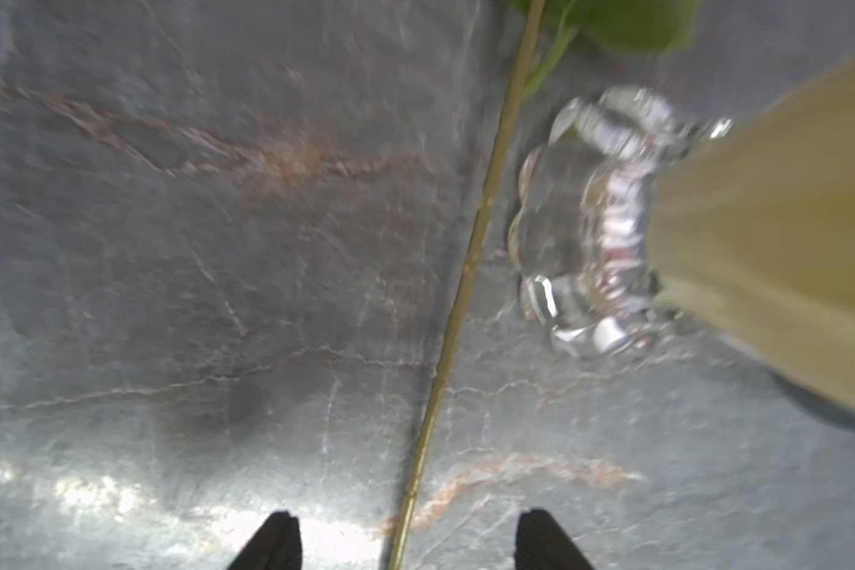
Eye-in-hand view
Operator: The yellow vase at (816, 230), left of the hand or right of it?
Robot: right
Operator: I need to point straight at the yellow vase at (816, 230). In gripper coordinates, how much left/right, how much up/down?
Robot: right: 7.4cm and up: 6.5cm
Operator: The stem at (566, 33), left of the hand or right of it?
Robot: right
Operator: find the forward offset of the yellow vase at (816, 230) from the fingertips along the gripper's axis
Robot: 0.8cm
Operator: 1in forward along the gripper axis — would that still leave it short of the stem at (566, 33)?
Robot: yes
